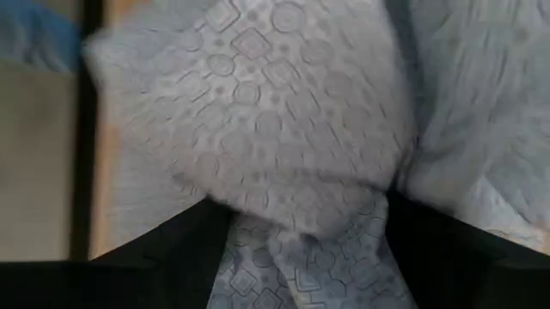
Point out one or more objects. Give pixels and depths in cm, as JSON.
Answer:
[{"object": "pale blue-grey shirt", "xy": [292, 206], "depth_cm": 8.9}]

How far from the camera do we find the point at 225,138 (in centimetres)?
8.6

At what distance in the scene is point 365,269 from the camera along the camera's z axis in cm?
9.1

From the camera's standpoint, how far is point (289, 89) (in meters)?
0.084

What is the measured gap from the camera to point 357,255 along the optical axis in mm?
92

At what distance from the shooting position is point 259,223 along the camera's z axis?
9.7cm

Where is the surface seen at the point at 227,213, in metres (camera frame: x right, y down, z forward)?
(-0.018, 0.021, 0.099)

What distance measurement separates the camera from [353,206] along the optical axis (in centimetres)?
9.1

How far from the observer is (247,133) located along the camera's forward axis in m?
0.085

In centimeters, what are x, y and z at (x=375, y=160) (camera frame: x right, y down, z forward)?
(3.1, 0.2, 8.8)

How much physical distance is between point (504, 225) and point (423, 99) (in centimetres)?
4.5

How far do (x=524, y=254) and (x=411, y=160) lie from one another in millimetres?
38

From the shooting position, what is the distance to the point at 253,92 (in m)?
0.084

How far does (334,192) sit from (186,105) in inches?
2.13

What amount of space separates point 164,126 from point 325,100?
5.1 cm
